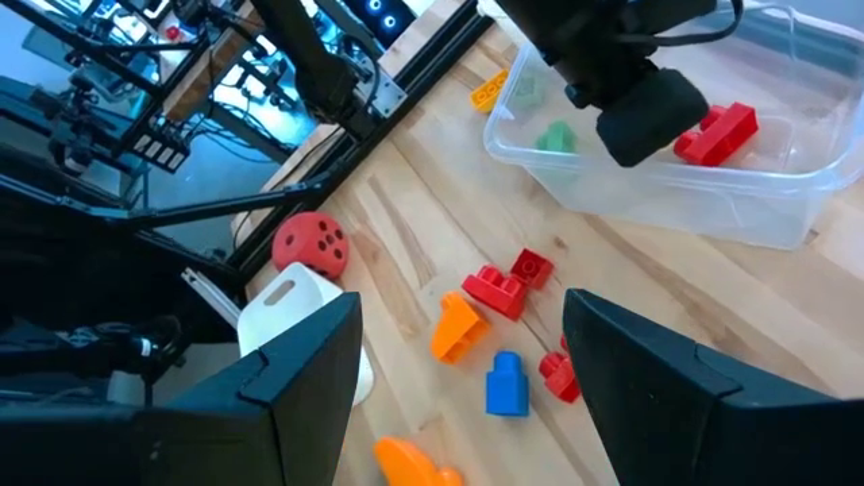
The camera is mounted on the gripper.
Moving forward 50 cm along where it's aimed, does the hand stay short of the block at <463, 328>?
no
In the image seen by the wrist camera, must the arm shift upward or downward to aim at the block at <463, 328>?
down
